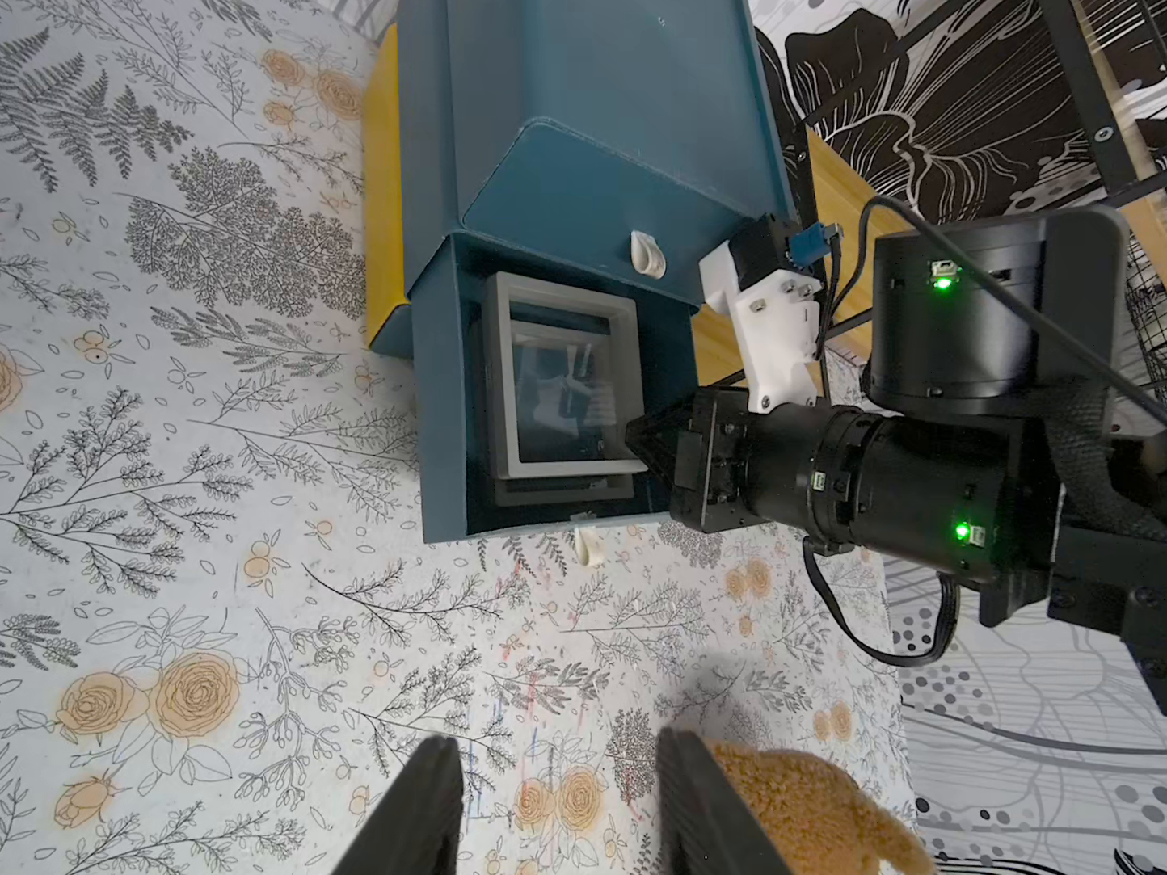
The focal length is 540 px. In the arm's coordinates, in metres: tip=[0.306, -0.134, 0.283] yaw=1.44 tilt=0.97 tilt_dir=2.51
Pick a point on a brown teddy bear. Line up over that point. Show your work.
Brown teddy bear: pixel (835, 834)
Where the gripper would land: (271, 686)
Offset right in the picture ≈ 0.338 m
Offset up in the picture ≈ -0.093 m
Picture right, in the arm's axes = (cos(yaw), sin(yaw)) = (cos(1.44), sin(1.44)) = (0.130, 0.991)
Picture up, in the arm's axes = (-sin(yaw), cos(yaw)) = (-0.991, 0.130)
Move = offset right × picture right + offset up × picture up = 0.338 × (0.130, 0.991) + (-0.093) × (-0.991, 0.130) = (0.136, 0.323) m
New position = tip + move = (0.306, -0.134) + (0.136, 0.323) = (0.442, 0.189) m
Length of the move = √(0.136² + 0.323²) = 0.350 m
Lined up to begin with (within 0.02 m)? 0.350 ≥ 0.02, so no
